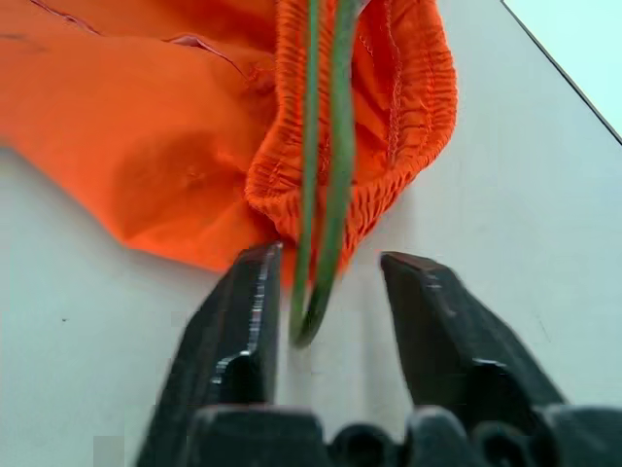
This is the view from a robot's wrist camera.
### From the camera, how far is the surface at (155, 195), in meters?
0.105 meters

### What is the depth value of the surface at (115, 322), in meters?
0.109 meters

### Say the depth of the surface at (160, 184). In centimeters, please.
10.6 centimeters

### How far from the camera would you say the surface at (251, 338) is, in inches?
2.5 inches

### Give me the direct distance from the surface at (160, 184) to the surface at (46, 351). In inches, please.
2.1 inches

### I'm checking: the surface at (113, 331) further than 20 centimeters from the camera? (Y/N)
N

